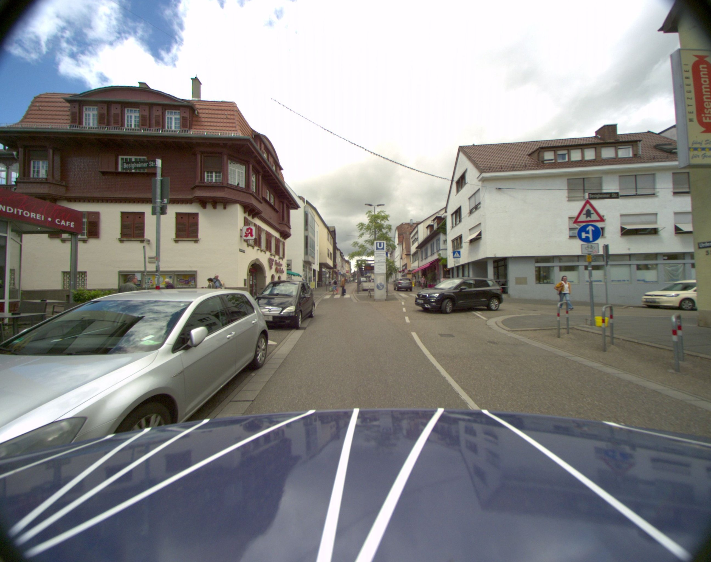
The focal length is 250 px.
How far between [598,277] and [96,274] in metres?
31.5

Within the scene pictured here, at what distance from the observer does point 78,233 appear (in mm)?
7787

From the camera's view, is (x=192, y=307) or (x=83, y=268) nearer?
(x=192, y=307)

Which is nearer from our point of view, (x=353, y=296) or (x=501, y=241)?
(x=501, y=241)

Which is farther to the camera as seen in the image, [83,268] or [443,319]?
[83,268]

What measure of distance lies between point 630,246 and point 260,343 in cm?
2410

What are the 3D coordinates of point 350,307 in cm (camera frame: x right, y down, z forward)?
(-36, 139, 1469)

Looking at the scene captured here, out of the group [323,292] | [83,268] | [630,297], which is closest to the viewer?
[83,268]

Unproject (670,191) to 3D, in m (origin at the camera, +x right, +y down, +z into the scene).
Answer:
(21.08, -6.15, 16.77)

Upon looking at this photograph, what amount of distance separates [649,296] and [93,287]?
1235 inches

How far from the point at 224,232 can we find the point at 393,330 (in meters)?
11.8

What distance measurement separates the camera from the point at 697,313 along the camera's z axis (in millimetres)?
6677

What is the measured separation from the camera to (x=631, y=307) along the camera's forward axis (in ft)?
50.3

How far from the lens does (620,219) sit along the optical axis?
56.0ft

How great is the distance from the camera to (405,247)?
5911 cm

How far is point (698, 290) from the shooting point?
263 inches

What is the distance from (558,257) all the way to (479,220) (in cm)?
593

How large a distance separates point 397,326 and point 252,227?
41.4ft

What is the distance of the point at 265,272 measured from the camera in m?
18.4

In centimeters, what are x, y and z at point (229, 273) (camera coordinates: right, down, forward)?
(-735, -58, 1440)

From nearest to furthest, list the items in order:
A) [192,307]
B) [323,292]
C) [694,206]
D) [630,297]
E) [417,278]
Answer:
[192,307], [694,206], [630,297], [323,292], [417,278]

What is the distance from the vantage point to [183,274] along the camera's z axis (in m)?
14.1

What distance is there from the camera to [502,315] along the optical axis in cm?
1109
